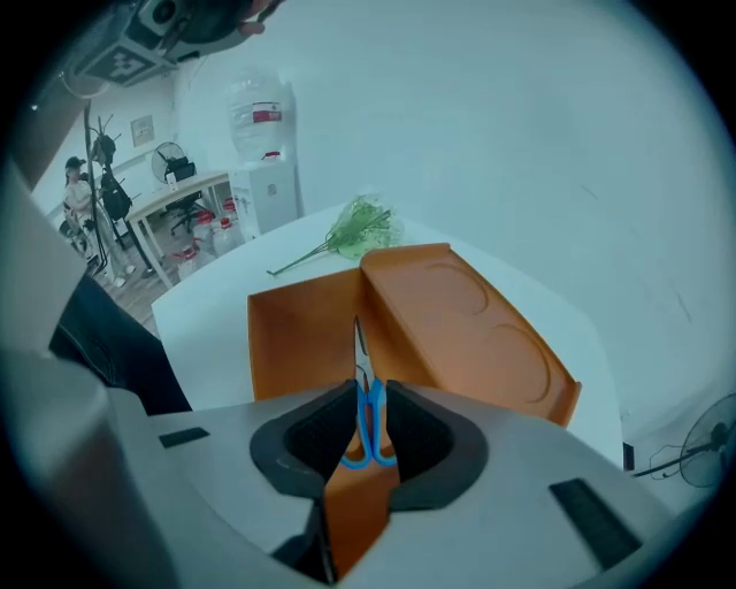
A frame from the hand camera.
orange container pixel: column 467, row 335
